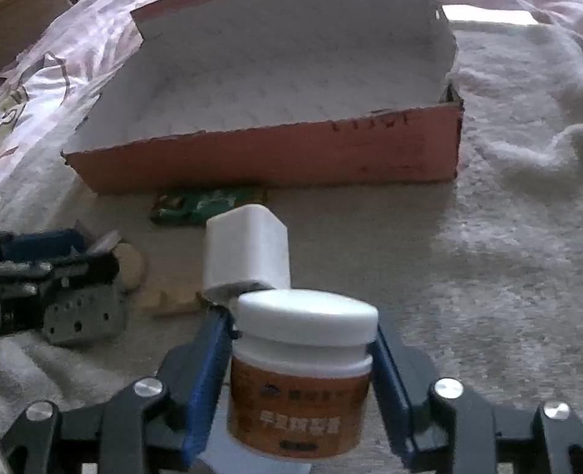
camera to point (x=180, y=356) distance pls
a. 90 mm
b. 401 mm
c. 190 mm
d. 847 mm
a
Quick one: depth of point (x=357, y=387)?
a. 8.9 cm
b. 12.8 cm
a
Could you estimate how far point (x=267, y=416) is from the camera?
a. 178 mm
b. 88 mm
b
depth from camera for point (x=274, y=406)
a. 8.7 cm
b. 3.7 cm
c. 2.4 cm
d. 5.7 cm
a
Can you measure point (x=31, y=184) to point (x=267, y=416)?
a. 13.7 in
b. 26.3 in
a
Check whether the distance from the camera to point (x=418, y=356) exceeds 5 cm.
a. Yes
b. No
a
